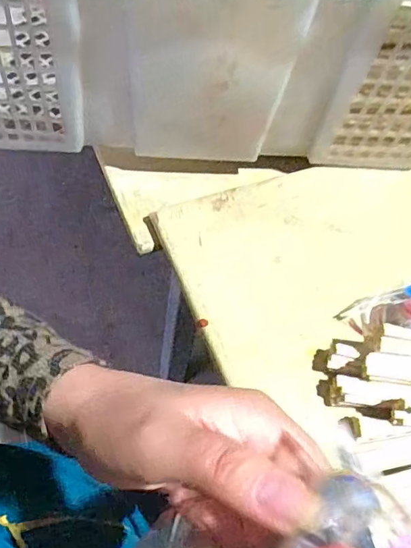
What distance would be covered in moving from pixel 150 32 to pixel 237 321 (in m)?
0.219

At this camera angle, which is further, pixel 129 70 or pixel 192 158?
pixel 192 158

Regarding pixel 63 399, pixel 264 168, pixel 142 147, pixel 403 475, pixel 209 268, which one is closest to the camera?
pixel 63 399

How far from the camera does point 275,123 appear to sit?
18.77 inches

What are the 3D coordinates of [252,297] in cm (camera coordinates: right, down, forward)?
(3.5, 2.3, 42.9)

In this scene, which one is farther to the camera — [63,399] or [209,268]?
[209,268]

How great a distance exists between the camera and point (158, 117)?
458 mm

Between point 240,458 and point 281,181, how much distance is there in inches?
14.60

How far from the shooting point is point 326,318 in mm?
428

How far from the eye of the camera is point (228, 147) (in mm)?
486

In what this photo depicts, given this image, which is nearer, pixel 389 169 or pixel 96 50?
pixel 96 50

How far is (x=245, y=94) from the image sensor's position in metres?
0.438

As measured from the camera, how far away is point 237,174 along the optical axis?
0.528 meters

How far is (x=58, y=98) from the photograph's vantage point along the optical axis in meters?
0.434

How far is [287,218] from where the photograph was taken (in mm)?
487

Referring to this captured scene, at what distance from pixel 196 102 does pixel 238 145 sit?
0.061 metres

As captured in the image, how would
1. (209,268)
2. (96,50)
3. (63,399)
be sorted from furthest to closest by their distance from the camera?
(209,268) > (96,50) > (63,399)

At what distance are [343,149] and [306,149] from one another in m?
0.032

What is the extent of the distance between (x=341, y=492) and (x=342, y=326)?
0.256m

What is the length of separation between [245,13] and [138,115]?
123mm

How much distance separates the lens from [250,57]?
1.337 ft

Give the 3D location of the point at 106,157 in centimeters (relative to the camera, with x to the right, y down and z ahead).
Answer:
(-10.0, -10.7, 49.8)

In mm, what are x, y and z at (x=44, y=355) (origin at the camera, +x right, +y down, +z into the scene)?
(-81, 42, 238)
